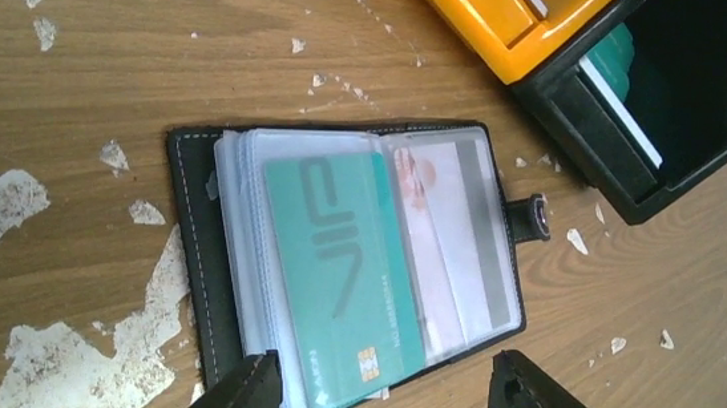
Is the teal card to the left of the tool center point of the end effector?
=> yes
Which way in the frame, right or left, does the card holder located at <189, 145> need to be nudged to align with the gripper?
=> right
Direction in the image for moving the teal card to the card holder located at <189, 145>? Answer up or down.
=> up
